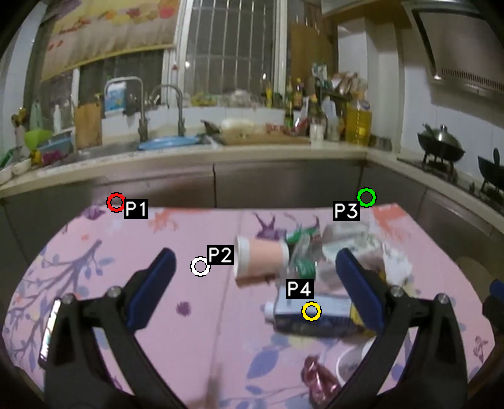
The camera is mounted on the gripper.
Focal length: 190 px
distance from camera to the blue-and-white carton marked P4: 8.1 inches
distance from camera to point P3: 36.1 inches
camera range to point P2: 13.1 inches
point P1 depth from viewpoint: 22.0 inches
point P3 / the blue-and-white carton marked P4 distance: 35.3 inches
